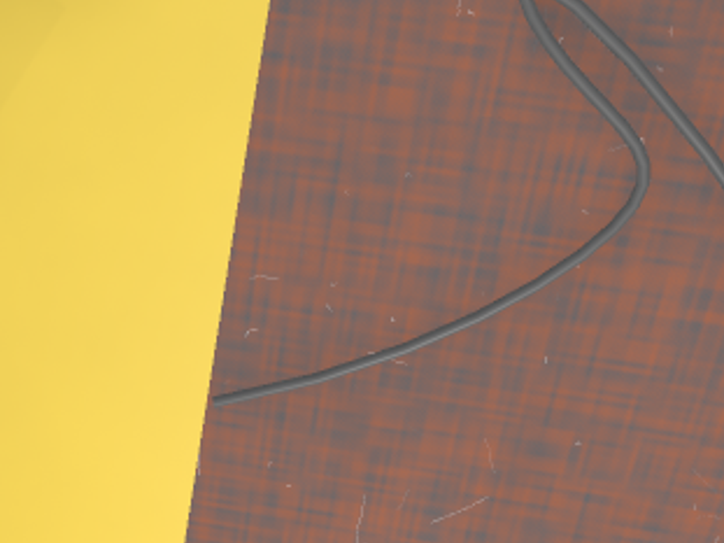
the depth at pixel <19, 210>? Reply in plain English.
0.399 m.
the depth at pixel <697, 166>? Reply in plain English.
0.397 m.
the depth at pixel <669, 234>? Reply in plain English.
0.404 m.
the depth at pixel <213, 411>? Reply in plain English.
0.426 m.
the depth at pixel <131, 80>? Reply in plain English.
0.385 m.
